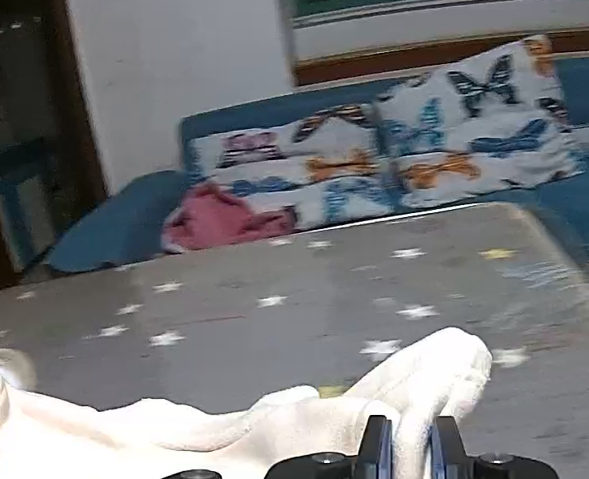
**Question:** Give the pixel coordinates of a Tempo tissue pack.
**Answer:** I can't tell, because I don't see any Tempo tissue pack.

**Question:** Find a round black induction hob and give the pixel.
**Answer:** I don't see a round black induction hob.

**Question:** Which object, the grey star-printed bench at (329,310) or point (152,26), has more distance to the camera? Tell me briefly.
**Answer:** Point (152,26).

**Question:** Which of these two is further from the camera: point (363,239), the pink cloth at (225,218)? Answer in a sentence.
**Answer:** The pink cloth at (225,218) is more distant.

